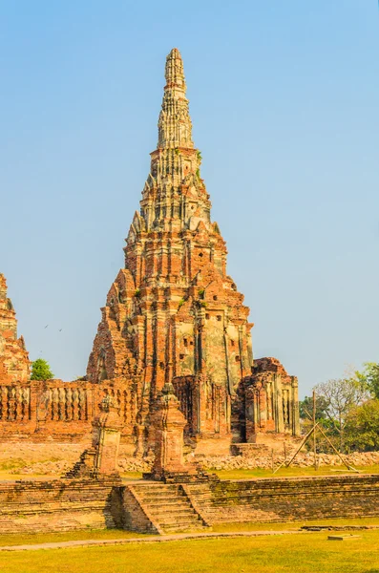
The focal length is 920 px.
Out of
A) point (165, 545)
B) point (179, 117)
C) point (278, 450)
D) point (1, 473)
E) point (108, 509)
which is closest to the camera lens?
point (165, 545)

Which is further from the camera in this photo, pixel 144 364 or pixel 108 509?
pixel 144 364

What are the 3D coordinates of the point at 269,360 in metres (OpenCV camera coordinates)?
(4.39, 4.05, 50.47)

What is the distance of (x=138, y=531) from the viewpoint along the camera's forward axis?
23.5m

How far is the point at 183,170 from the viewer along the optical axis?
2114 inches

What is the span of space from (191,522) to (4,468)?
1769cm

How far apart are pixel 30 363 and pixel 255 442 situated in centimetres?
1646

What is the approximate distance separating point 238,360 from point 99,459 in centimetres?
2424

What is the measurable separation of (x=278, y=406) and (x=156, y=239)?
37.8 ft

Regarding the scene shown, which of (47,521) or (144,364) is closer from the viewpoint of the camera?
(47,521)

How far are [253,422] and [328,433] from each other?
23000mm

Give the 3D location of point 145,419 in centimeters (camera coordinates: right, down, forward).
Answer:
(-219, 664, 4600)

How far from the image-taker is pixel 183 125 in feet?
178

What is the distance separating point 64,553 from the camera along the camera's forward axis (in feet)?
64.6

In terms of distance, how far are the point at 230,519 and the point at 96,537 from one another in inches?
172

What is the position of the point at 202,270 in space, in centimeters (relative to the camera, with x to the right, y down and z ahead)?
(74, -87, 5094)

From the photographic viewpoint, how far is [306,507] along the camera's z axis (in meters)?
26.9

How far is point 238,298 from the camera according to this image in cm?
5181

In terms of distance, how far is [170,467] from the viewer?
1067 inches

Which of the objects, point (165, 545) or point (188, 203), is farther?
point (188, 203)

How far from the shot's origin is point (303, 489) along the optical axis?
27.3 metres

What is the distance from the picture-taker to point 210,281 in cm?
5041

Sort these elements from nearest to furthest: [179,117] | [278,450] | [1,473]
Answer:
1. [1,473]
2. [278,450]
3. [179,117]
